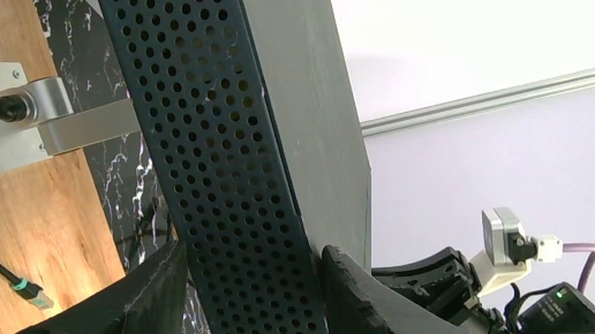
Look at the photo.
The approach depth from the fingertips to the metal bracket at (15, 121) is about 0.219 metres.
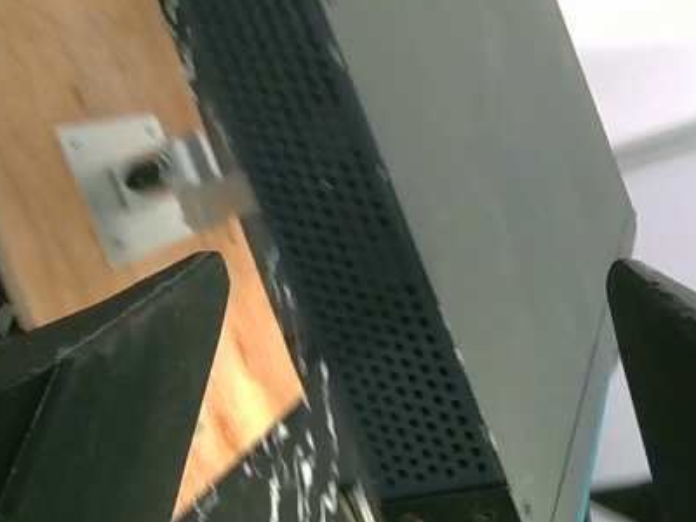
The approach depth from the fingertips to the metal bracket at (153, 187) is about 0.217 metres.
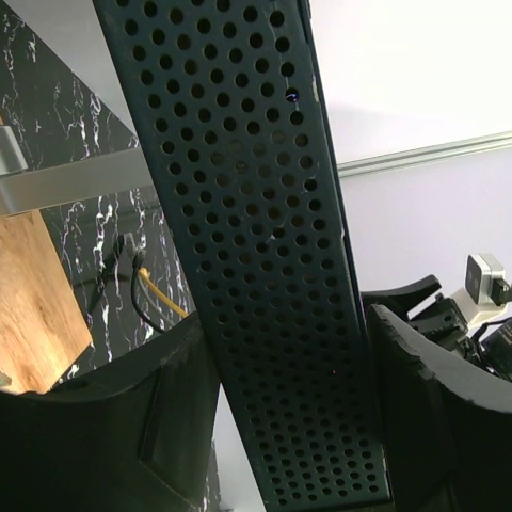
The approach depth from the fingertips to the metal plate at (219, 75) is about 0.006 metres.
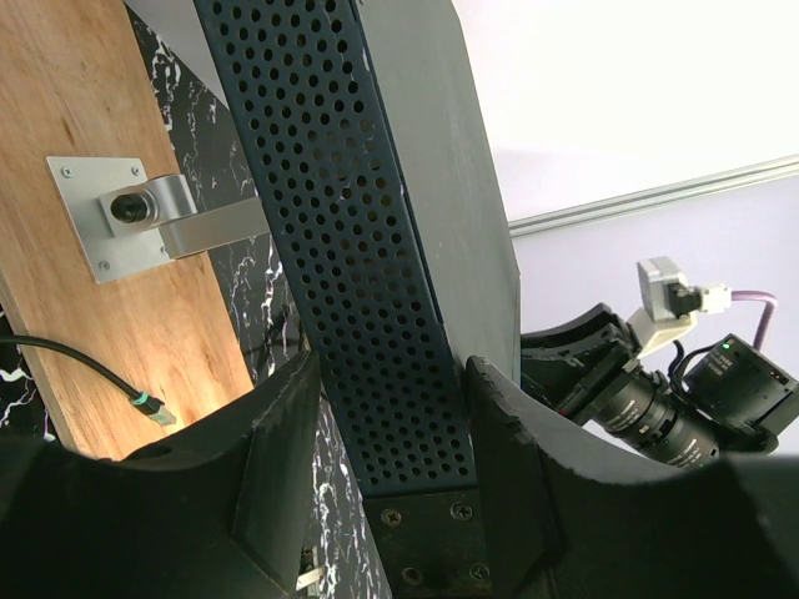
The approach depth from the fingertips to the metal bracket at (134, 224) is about 0.221 metres.
